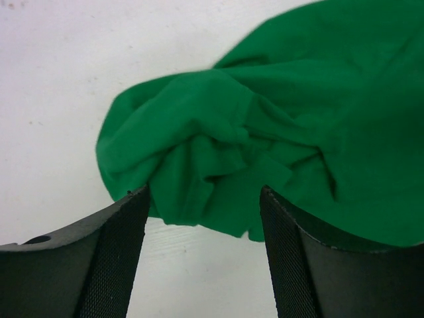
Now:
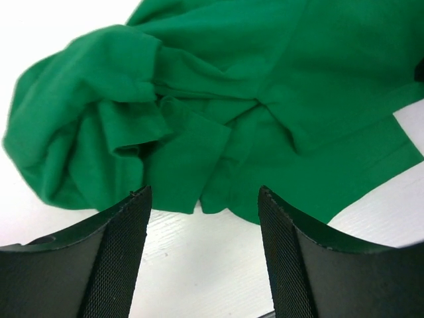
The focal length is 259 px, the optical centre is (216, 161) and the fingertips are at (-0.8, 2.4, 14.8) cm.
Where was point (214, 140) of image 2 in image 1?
[276, 179]
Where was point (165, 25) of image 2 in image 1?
[251, 73]
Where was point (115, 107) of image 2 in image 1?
[209, 141]
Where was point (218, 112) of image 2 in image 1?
[282, 154]
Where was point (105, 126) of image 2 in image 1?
[197, 155]
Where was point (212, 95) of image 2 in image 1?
[279, 138]
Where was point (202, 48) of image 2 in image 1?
[280, 97]
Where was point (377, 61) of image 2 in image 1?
out of view
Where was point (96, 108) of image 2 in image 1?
[191, 138]
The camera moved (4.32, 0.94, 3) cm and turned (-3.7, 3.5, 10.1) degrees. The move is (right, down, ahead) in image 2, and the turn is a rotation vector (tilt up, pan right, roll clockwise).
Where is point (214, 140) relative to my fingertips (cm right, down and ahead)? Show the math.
Match in image 1: (276, 179)
Lens distortion: small
With the camera's turn undone = (276, 179) rotated by (3.7, -3.5, -10.1) degrees = (260, 153)
Parallax in x = 260 − 214 = 46 px
Pixels from centre = 260 − 216 = 44 px
Depth = (focal length × move right − pixels from centre × move ahead) / parallax = (259 × 4.32 − 44 × 3) / 46 = (1118.88 − 132) / 46 = 986.88 / 46 = 21.5 cm
Right of the camera = (x − centre x) × depth / focal length = (214 − 216) × 21.5 / 259 = -0.2 cm
Down from the camera = (y − centre y) × depth / focal length = (140 − 161) × 21.5 / 259 = -1.7 cm
Offset = (right, down, depth) − fingertips = (-0.2, -1.7, 21.5) − (-0.8, 2.4, 14.8) = (0.6, -4.1, 6.7) cm
Between the fingers? no
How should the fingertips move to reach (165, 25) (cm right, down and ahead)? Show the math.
Match in image 1: (251, 73)
Lens distortion: small
With the camera's turn undone = (251, 73) rotated by (3.7, -3.5, -10.1) degrees = (218, 51)
Parallax in x = 218 − 165 = 53 px
Pixels from centre = 218 − 216 = 2 px
Depth = (focal length × move right − pixels from centre × move ahead) / parallax = (259 × 4.32 − 2 × 3) / 53 = (1118.88 − 6) / 53 = 1112.88 / 53 = 21.0 cm
Right of the camera = (x − centre x) × depth / focal length = (165 − 216) × 21.0 / 259 = -4.1 cm
Down from the camera = (y − centre y) × depth / focal length = (25 − 161) × 21.0 / 259 = -11.0 cm
Offset = (right, down, depth) − fingertips = (-4.1, -11.0, 21.0) − (-0.8, 2.4, 14.8) = (-3.3, -13.4, 6.2) cm
Between the fingers? no
